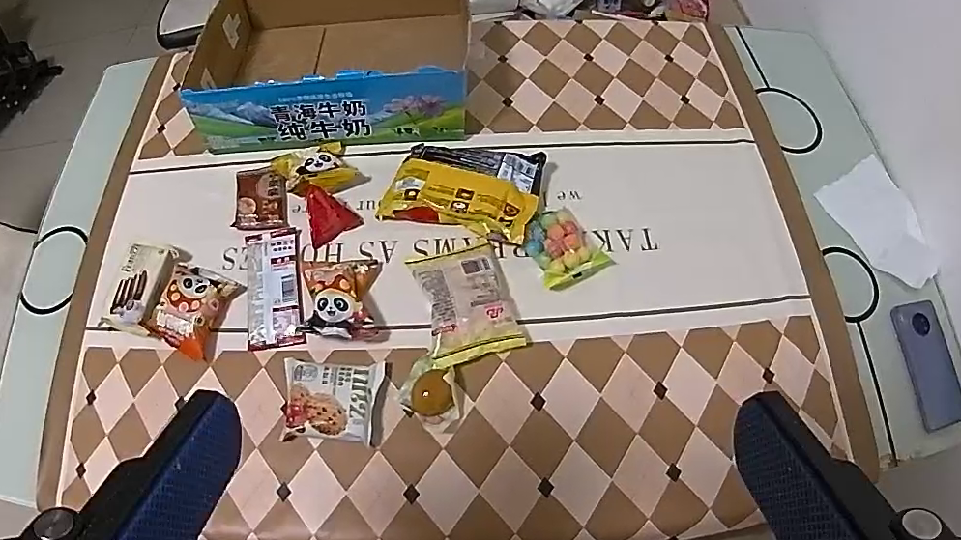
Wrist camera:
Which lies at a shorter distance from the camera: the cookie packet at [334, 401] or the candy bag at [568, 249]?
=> I'd say the cookie packet.
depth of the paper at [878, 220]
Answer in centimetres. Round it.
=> Its depth is about 64 cm.
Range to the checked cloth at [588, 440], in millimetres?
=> The camera is 514 mm from the checked cloth at [588, 440].
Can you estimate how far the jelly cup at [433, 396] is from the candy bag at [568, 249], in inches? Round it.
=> They're about 8 in apart.
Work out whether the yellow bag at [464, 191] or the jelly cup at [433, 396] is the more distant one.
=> The yellow bag is the more distant one.
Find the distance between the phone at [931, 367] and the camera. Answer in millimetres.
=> Maybe 528 mm.
